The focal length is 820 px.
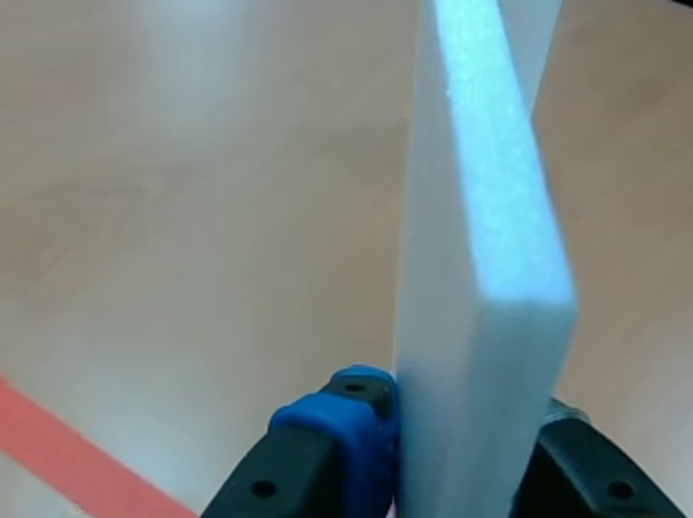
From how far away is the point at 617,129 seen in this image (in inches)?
17.34

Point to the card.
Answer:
[482, 228]

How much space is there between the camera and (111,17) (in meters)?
0.463

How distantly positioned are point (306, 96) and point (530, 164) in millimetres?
355

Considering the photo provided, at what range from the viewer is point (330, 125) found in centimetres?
39.8

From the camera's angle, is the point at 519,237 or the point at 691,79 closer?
the point at 519,237

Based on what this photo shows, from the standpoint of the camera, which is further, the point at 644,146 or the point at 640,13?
the point at 640,13

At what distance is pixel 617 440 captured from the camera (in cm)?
26.5

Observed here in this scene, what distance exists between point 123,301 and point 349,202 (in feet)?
0.353

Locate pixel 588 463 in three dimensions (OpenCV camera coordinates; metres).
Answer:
(0.027, 0.023, 0.089)

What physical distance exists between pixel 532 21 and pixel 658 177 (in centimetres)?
9.9

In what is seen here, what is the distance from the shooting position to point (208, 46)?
1.467 ft

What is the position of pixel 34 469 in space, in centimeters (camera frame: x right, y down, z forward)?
(-9.1, 6.1, 23.2)

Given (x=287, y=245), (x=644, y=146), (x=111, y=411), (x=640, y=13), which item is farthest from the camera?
(x=640, y=13)

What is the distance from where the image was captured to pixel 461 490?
7.4 centimetres

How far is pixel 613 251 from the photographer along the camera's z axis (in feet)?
1.149

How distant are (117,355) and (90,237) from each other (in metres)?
0.063

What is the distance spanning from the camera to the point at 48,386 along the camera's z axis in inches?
10.13
